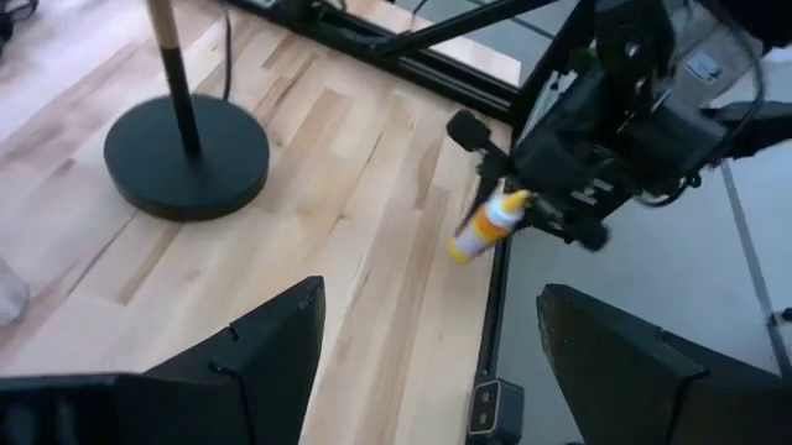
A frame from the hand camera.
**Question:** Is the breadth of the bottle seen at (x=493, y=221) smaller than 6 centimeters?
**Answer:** Yes

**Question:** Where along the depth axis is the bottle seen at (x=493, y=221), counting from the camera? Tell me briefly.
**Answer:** From the lens, the bottle seen at (x=493, y=221) is about 36 centimeters away.

